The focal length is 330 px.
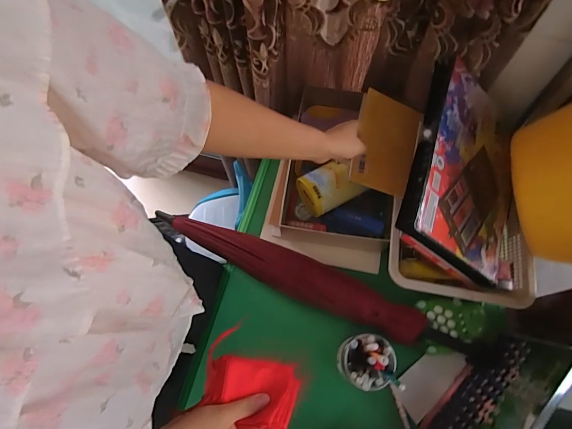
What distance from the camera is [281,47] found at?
2.067 feet

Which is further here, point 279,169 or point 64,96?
point 279,169

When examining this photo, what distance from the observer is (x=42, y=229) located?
180 mm

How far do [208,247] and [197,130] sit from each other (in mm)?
382

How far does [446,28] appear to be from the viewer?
1.667 feet

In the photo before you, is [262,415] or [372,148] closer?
[262,415]

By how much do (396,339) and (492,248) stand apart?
0.796 feet

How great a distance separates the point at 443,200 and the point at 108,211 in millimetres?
446

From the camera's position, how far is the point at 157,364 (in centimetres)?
31.1

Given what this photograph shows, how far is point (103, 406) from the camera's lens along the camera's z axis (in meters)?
0.240

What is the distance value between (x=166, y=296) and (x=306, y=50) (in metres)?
0.565

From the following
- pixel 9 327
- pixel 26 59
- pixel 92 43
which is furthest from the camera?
pixel 92 43

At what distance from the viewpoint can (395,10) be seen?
0.525 metres

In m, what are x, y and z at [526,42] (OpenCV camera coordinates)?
(0.430, -0.309, 0.542)

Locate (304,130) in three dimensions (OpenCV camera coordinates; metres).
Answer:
(0.028, -0.116, 0.454)

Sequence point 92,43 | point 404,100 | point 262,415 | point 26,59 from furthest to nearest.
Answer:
1. point 404,100
2. point 262,415
3. point 92,43
4. point 26,59

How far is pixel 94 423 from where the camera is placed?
23.5 centimetres

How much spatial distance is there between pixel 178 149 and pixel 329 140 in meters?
0.219

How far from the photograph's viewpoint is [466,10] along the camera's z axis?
46.7 centimetres

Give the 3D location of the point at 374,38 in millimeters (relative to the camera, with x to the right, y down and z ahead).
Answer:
(177, -347, 632)

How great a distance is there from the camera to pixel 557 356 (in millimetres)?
469

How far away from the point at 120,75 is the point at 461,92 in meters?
0.518
